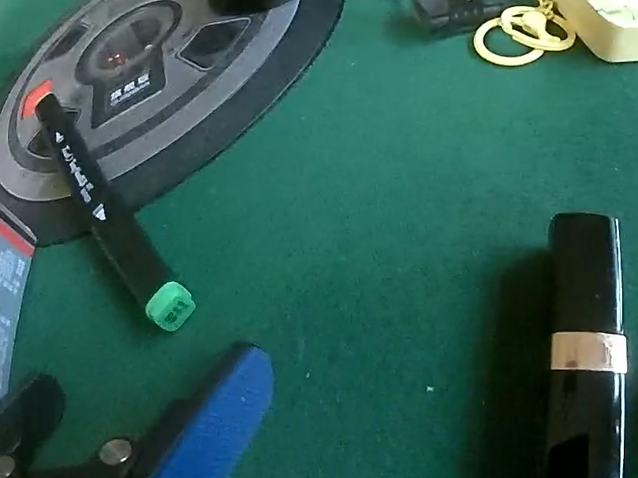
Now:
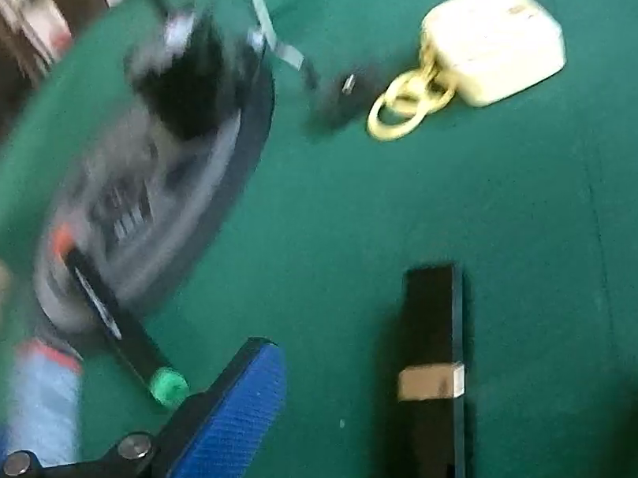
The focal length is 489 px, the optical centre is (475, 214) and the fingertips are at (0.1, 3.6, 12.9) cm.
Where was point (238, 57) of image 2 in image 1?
out of view
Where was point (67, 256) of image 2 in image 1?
[43, 111]
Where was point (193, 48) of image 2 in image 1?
out of view
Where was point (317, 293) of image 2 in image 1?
[406, 218]
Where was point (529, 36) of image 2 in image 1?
out of view
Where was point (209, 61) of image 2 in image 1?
out of view
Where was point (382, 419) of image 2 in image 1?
[491, 389]
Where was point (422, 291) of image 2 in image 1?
[572, 242]
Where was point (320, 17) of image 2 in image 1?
out of view
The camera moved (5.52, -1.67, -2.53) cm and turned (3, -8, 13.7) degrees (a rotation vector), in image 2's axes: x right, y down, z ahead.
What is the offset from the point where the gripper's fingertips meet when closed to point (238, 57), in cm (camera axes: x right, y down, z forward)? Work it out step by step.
Match in image 1: out of view, so can't triangulate
Estimated depth ~ 23.1 cm
Right of the camera ~ -12.7 cm
Down from the camera ~ -8.5 cm
From the fingertips = (right, down, depth) - fingertips = (-12.7, -8.5, 23.1) - (0.1, 3.6, 12.9) = (-12.8, -12.1, 10.2) cm
Is that point where the fingertips would close? no
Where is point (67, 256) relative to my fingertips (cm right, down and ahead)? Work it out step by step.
Match in image 1: (43, 111)
Lens distortion: too large to triangulate
Estimated depth ~ 19.4 cm
Right of the camera ~ -22.0 cm
Down from the camera ~ 2.3 cm
From the fingertips = (right, down, depth) - fingertips = (-22.0, 2.3, 19.4) - (0.1, 3.6, 12.9) = (-22.1, -1.3, 6.5) cm
Is that point where the fingertips would close? no
